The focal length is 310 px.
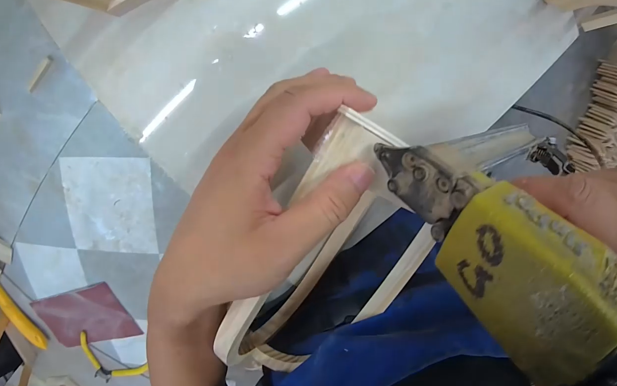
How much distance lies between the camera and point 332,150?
0.544ft

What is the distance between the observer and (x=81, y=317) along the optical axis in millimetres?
295

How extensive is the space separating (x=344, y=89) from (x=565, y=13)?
0.46 m

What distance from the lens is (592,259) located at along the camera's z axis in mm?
70

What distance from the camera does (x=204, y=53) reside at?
0.750 ft

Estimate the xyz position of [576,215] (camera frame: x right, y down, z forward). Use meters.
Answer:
(0.115, 0.011, 0.093)

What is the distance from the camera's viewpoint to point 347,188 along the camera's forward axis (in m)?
0.16

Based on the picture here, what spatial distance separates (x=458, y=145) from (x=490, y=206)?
7.0 centimetres

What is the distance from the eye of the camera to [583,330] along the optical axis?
0.06m

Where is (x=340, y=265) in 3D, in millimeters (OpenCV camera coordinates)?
(36, 81, 334)

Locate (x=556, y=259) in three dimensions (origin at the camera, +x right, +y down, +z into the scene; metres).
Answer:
(0.079, 0.023, 0.072)

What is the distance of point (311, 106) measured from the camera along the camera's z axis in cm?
15.3

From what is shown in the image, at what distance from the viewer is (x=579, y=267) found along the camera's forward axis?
0.222 ft

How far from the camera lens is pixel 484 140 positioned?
0.17 metres
